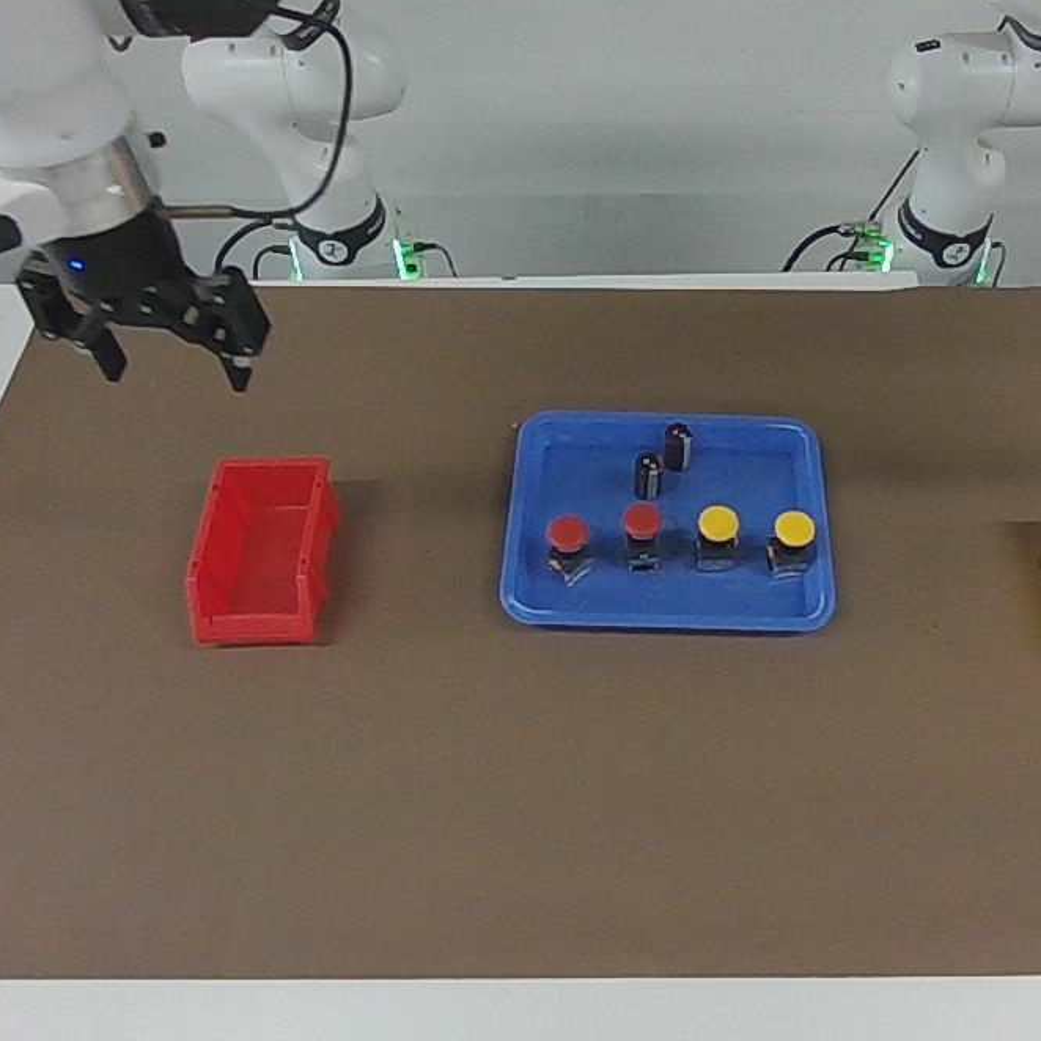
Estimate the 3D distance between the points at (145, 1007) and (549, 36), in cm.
145.8
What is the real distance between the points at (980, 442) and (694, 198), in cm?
99.7
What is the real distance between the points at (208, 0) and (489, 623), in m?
0.60
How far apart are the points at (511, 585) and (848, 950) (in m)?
0.44
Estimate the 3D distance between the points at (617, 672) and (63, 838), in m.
0.51
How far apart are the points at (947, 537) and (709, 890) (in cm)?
44.9
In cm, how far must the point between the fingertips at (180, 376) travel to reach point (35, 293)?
10.7
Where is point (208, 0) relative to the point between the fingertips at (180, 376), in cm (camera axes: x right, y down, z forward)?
10.0, -18.7, -17.6
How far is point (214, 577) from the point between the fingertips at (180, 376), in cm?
30.2
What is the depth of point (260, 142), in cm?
115.4
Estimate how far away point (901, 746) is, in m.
0.90
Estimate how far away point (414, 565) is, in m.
1.00
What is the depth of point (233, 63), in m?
1.08
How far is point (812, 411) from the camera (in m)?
1.13
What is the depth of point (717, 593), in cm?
99.3
